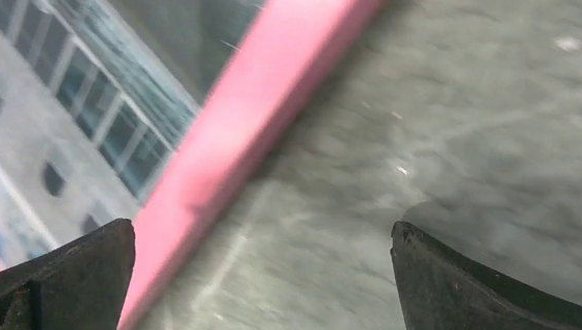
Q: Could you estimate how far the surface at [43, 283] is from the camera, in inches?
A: 3.5 in
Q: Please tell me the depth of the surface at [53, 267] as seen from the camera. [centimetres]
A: 9.7 cm
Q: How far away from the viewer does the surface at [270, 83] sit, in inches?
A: 5.2 in
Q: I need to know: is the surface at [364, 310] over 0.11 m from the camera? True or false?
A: True
